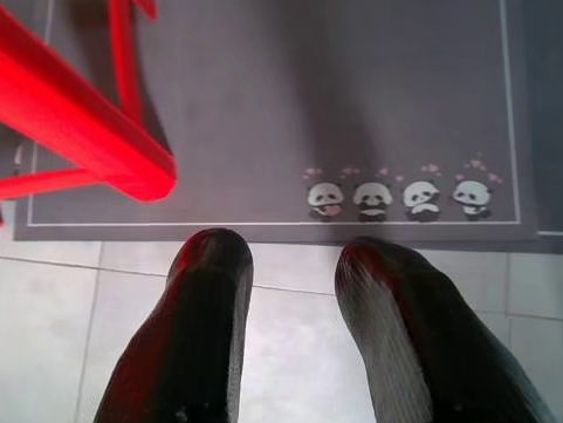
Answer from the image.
point column 535, row 11 depth value = 27in
depth to point column 541, row 42 = 26in
point column 79, row 253 ↔ point column 541, row 42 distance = 29in
point column 321, row 220 camera range = 26in
point column 494, row 115 camera range = 26in
point column 253, row 416 observed depth = 25in
